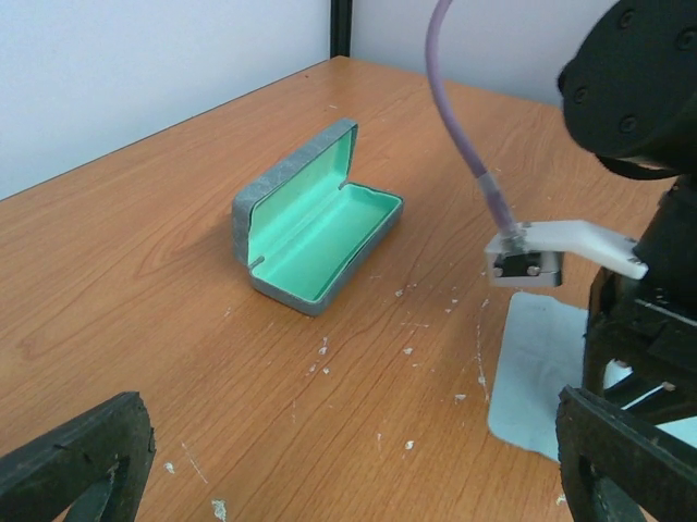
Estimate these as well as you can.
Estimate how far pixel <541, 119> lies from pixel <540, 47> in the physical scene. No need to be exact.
14 cm

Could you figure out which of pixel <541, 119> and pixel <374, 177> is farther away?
pixel <541, 119>

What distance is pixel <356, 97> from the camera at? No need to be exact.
65 cm

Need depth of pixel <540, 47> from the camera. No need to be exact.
66 cm

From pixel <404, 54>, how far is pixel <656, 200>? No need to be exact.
51 cm

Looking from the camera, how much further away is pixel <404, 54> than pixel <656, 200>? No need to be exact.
32 cm

